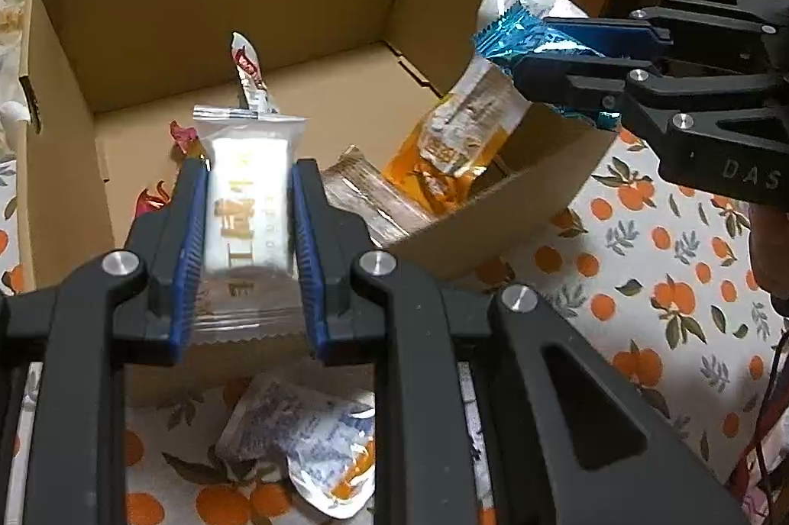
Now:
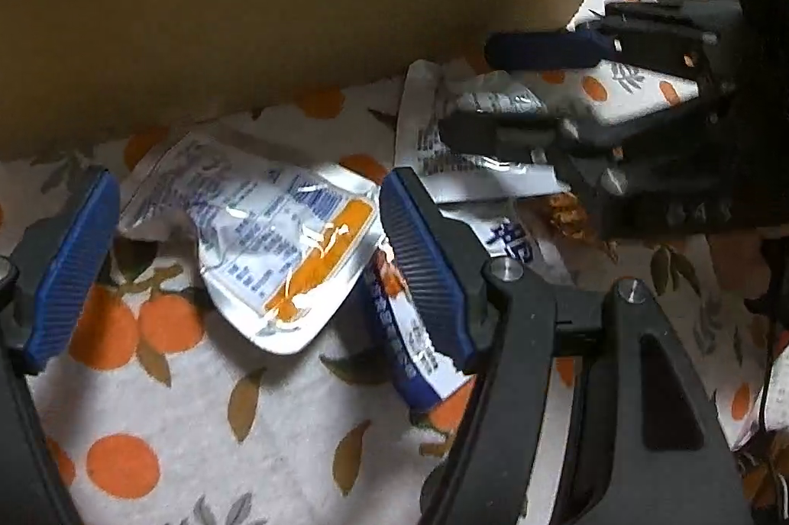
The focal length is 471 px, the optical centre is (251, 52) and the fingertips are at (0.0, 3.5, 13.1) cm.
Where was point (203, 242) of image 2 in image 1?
[289, 457]
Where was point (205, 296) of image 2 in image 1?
[291, 485]
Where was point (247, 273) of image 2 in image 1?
[318, 473]
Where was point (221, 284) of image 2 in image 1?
[303, 481]
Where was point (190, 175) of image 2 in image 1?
[275, 416]
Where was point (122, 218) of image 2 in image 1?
[232, 445]
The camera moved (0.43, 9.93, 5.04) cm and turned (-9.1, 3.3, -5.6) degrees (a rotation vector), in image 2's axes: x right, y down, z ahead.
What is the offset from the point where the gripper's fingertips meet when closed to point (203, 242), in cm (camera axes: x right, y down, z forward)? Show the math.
In image 1: (289, 457)
Lens distortion: too large to triangulate
Depth by eye ~ 11.9 cm
Right of the camera ~ -1.3 cm
Down from the camera ~ 5.1 cm
From the fingertips = (right, down, depth) - fingertips = (-1.3, 5.1, 11.9) - (0.0, 3.5, 13.1) = (-1.3, 1.6, -1.2) cm
Between the fingers? maybe
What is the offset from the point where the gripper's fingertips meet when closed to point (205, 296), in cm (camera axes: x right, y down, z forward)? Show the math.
In image 1: (291, 485)
Lens distortion: too large to triangulate
Depth by eye ~ 12.5 cm
Right of the camera ~ -1.4 cm
Down from the camera ~ 7.2 cm
From the fingertips = (right, down, depth) - fingertips = (-1.4, 7.2, 12.5) - (0.0, 3.5, 13.1) = (-1.4, 3.7, -0.6) cm
Between the fingers? no
